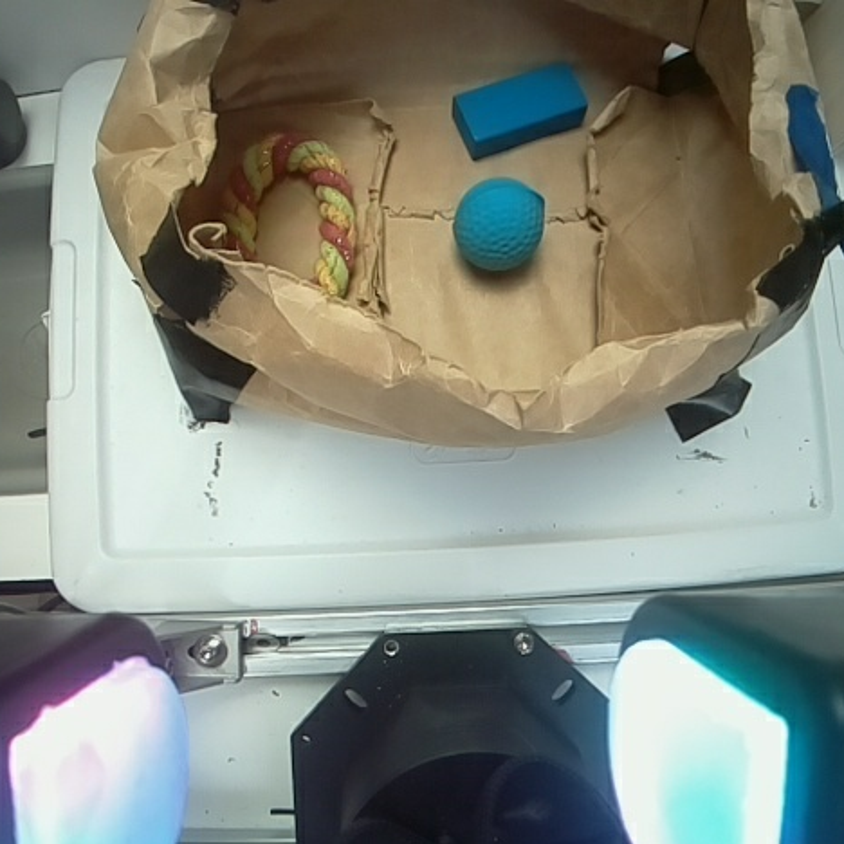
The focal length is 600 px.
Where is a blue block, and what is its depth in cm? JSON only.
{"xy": [540, 103], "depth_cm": 28.7}
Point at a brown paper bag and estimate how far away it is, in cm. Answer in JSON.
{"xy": [688, 242], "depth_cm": 29.2}
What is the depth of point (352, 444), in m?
0.292
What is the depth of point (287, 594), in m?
0.286
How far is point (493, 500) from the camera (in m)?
0.287
